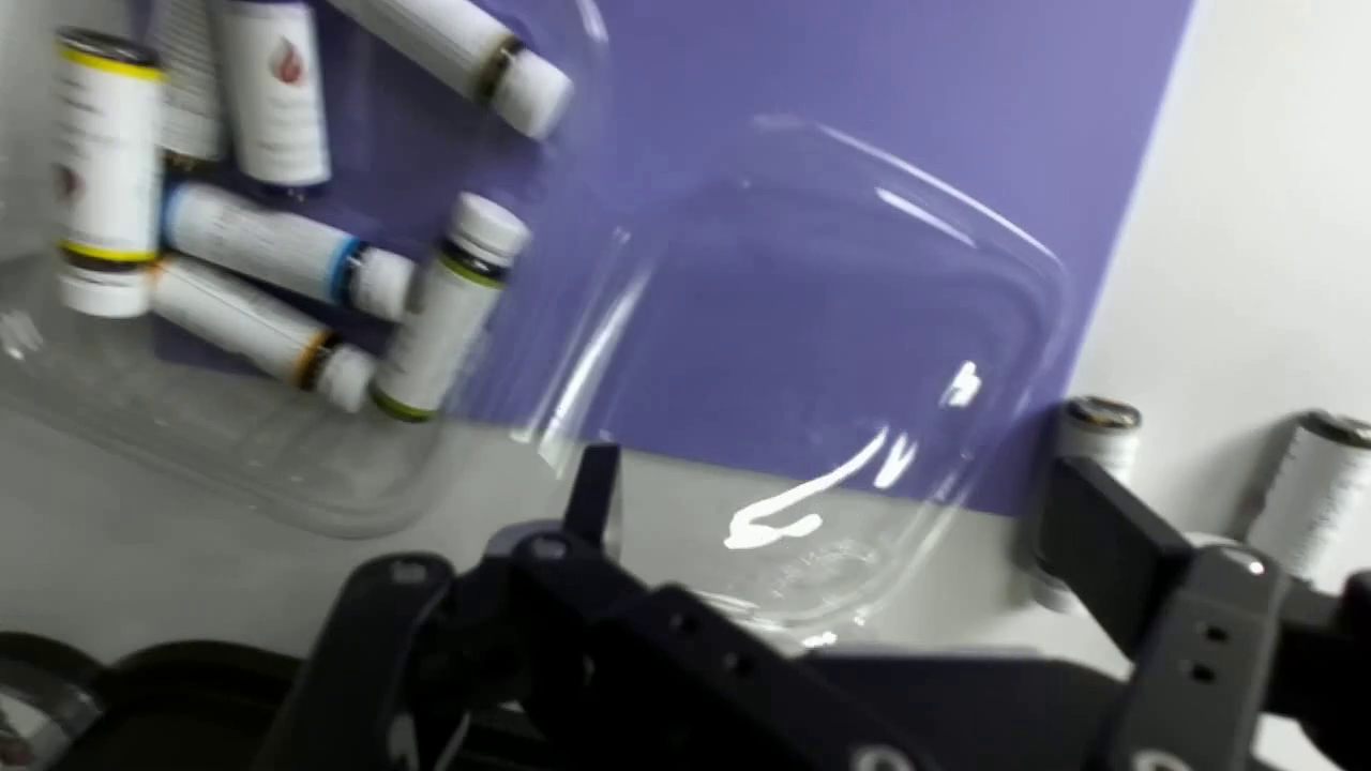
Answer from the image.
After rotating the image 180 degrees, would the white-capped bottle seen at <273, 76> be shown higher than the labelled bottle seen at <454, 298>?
no

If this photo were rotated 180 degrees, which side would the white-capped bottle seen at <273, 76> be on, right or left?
right

